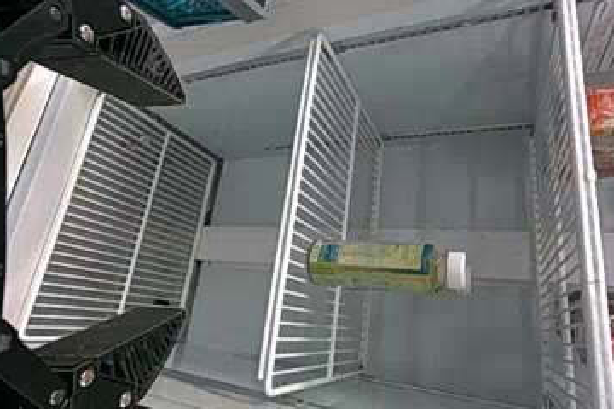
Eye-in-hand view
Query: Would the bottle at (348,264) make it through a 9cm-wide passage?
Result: yes
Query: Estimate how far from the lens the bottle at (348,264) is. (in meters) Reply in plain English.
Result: The camera is separated from the bottle at (348,264) by 0.437m.
